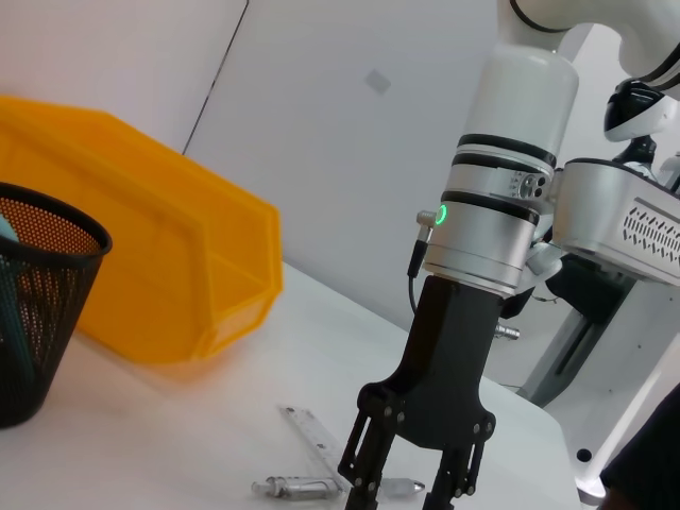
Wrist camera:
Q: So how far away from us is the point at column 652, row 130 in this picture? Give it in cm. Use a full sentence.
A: The z-distance from the camera to the point at column 652, row 130 is 197.0 cm.
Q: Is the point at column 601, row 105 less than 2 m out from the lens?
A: No.
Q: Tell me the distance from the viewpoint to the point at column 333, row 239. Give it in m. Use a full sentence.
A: The point at column 333, row 239 appears at a camera distance of 0.881 m.
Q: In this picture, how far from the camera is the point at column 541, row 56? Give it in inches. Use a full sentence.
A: From the lens, the point at column 541, row 56 is about 13.5 in away.
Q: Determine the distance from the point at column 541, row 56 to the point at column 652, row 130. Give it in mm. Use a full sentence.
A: The point at column 541, row 56 and the point at column 652, row 130 sit about 1858 mm from each other.
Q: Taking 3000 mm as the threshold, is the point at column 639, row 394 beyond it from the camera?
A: No.
